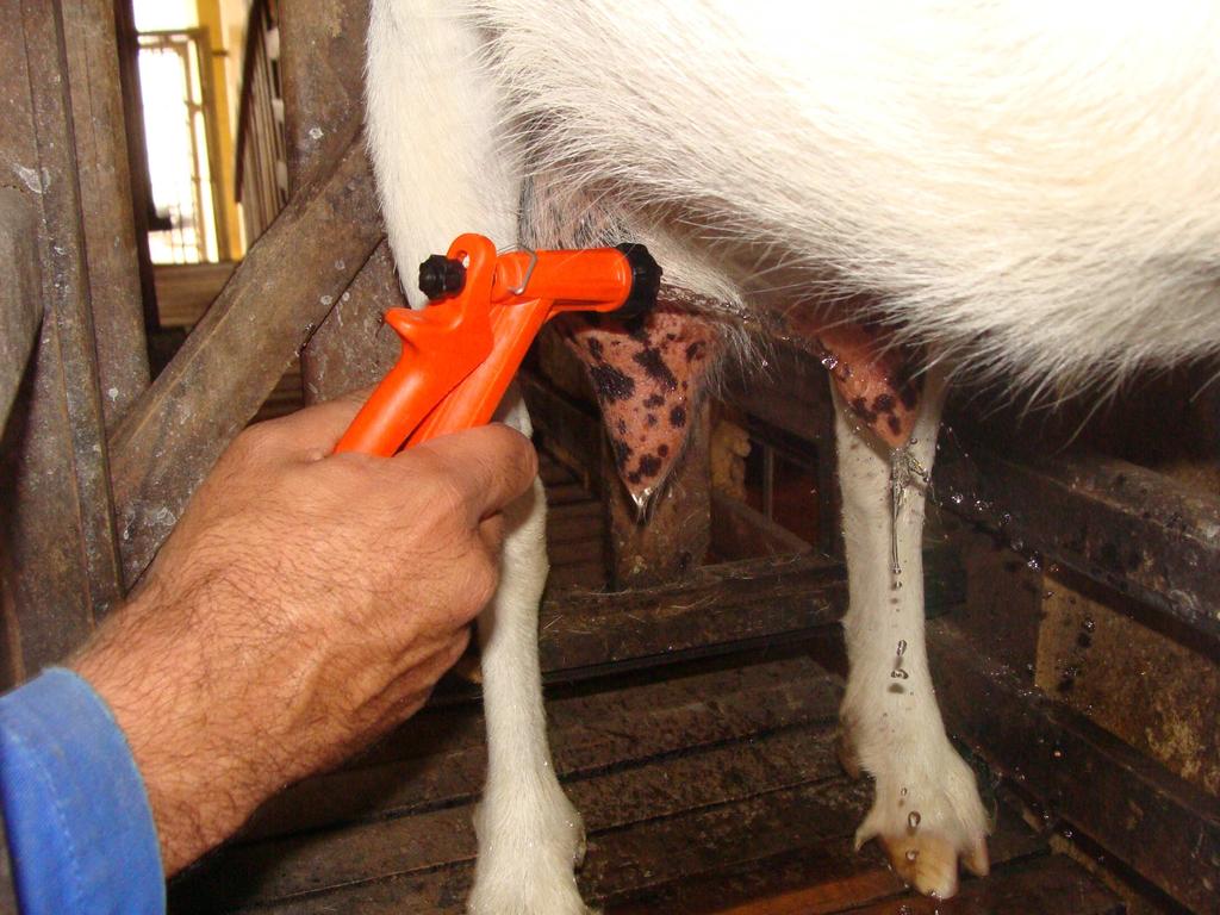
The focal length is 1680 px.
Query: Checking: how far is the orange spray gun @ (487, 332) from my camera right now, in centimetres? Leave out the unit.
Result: 59.3
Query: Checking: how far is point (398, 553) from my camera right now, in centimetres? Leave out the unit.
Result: 56.4
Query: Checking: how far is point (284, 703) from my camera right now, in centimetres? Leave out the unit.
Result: 56.0
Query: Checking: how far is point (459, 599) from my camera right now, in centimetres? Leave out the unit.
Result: 58.0
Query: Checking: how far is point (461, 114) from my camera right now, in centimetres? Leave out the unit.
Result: 70.6
